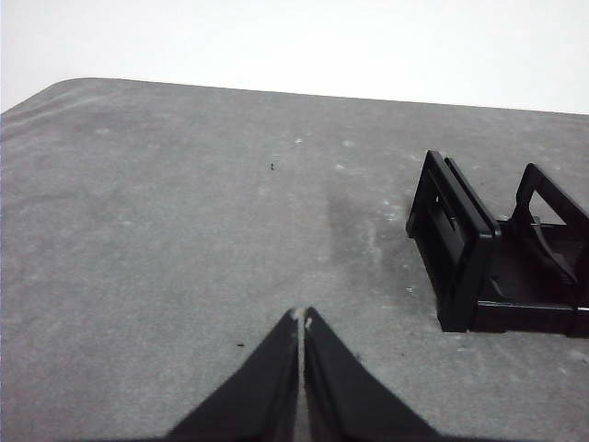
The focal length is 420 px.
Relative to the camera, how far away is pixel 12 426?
204 mm

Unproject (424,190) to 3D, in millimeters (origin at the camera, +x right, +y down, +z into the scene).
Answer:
(100, -25, 338)

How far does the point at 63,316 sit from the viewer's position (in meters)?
0.265

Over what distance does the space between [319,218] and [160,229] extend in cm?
13.8

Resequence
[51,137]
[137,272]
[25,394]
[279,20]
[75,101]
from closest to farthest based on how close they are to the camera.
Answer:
[25,394] → [137,272] → [51,137] → [75,101] → [279,20]

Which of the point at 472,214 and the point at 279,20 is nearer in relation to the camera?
the point at 472,214

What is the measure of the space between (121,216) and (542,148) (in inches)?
20.62

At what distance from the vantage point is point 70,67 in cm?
67.0

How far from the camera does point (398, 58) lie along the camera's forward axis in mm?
651

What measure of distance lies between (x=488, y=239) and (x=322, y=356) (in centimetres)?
17.8

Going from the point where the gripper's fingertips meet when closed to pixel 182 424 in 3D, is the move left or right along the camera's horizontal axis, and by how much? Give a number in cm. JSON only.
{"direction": "left", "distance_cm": 2.1}

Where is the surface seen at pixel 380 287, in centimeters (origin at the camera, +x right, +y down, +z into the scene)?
(5.8, 4.9, 30.9)

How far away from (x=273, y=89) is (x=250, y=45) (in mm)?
74

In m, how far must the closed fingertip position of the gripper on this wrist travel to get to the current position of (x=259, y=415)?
0.052

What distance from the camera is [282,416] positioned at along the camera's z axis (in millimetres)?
90

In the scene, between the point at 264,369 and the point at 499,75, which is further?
the point at 499,75

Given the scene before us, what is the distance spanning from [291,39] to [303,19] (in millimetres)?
32

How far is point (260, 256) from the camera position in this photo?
32.9cm

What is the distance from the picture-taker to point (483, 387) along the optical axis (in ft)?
0.799

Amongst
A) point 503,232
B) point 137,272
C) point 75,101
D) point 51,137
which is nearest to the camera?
point 137,272

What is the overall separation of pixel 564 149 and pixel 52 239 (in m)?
0.603

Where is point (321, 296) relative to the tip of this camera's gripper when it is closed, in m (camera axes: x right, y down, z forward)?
(0.013, 0.024, 0.173)

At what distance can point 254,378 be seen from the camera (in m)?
0.084

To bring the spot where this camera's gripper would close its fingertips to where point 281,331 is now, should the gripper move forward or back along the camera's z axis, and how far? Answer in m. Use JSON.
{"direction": "back", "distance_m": 0.018}

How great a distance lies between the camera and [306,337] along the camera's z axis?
0.103 metres

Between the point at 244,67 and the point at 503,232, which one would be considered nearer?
the point at 503,232

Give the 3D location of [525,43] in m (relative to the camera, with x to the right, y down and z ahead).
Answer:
(0.338, -0.269, 0.635)
